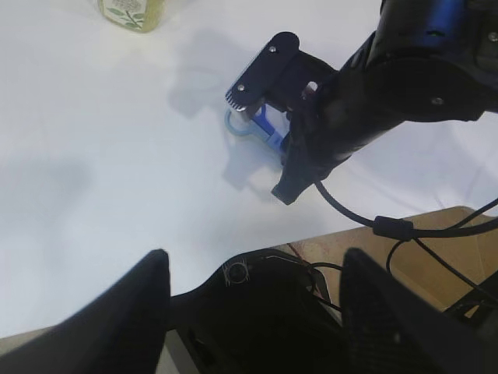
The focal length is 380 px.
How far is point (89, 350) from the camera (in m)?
0.068
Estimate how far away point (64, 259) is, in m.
0.347
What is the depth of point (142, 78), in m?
0.393
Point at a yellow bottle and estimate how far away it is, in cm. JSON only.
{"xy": [138, 15], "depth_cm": 36.7}
